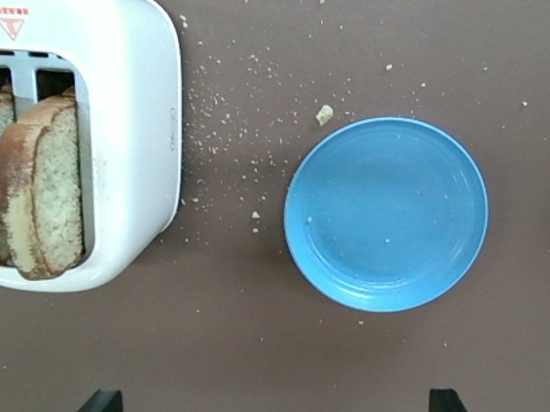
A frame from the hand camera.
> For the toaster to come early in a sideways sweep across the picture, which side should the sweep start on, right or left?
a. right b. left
b. left
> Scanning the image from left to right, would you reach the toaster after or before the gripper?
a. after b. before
b. before
